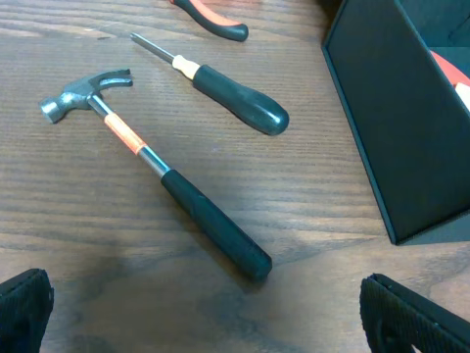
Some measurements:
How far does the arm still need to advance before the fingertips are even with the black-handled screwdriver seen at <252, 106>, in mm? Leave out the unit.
147

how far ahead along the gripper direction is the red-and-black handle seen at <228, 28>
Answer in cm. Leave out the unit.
22.2

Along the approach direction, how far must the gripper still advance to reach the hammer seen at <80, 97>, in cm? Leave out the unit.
14.7

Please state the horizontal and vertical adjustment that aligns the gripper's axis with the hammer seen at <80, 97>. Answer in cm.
left by 8.6 and up by 2.6

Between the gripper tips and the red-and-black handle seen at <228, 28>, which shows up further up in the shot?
the red-and-black handle seen at <228, 28>

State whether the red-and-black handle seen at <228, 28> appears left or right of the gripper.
right

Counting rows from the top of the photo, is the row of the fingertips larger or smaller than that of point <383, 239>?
larger

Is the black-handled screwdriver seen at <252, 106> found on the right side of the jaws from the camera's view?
yes

